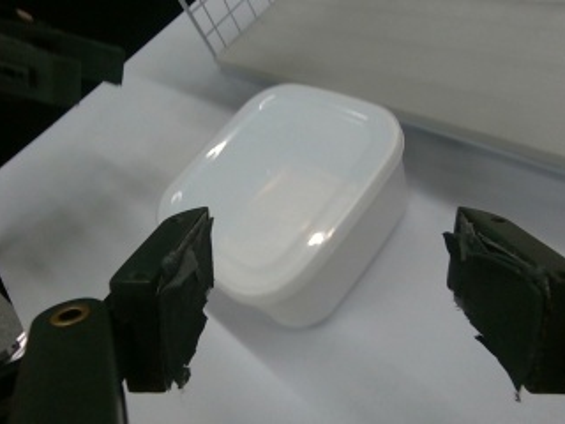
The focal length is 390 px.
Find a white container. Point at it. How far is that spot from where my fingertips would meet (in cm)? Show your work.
Where the fingertips would meet: at (329, 234), depth ≈ 11.2 cm
White container: at (295, 174), depth ≈ 20.0 cm
Forward = object depth − fingertip depth = 20.0 − 11.2 = 8.8 cm
Right of the fingertips ≈ -1.1 cm
Down from the fingertips ≈ -2.6 cm
Distance = √(forward² + right² + down²) = √(8.8² + (-1.1)² + (-2.6)²) = 9.2 cm
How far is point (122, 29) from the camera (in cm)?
56.5
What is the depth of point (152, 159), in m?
0.362
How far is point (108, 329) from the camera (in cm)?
6.3
